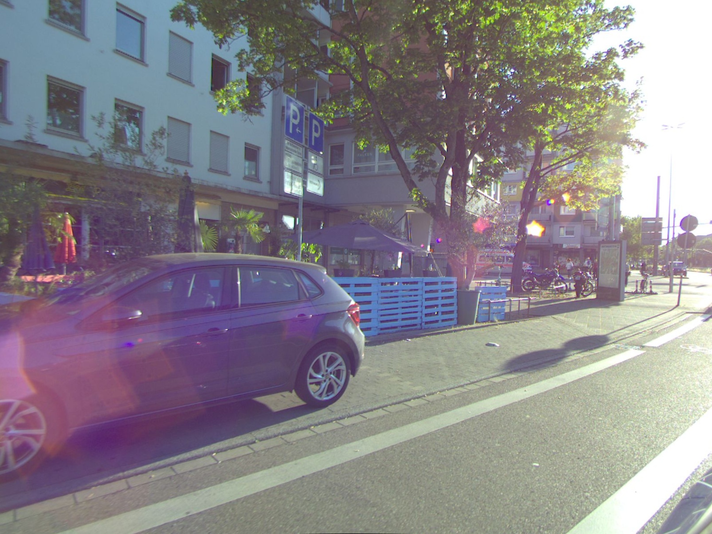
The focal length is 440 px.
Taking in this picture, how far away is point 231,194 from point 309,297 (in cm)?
1501

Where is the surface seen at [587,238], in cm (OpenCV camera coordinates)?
(2958, -349, 5644)

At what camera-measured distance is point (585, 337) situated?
898cm

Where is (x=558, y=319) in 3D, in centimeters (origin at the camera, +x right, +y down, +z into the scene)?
(508, 127, 1109)

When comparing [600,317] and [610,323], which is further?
[600,317]

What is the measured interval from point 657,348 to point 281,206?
16.7 m

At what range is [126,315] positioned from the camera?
3.23 metres

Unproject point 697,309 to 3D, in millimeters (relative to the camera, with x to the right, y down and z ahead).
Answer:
(11173, 1321, 14473)

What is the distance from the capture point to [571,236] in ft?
187

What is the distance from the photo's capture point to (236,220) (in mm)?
13787

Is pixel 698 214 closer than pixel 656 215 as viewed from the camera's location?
Yes

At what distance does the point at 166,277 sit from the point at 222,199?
15.0m

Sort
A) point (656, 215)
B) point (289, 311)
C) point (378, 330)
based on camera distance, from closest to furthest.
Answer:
point (289, 311)
point (378, 330)
point (656, 215)

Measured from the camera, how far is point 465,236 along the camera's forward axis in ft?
32.1

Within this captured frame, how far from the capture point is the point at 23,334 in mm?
2951

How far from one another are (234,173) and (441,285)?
12471 millimetres

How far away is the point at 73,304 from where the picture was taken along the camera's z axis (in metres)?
3.38

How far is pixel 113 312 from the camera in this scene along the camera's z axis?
318 centimetres

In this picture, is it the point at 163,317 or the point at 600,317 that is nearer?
the point at 163,317

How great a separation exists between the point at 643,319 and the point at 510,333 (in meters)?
5.26

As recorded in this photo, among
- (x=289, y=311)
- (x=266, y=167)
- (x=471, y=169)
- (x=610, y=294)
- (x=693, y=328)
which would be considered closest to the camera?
(x=289, y=311)

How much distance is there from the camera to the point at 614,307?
14.2m

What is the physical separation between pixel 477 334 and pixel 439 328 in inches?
28.4
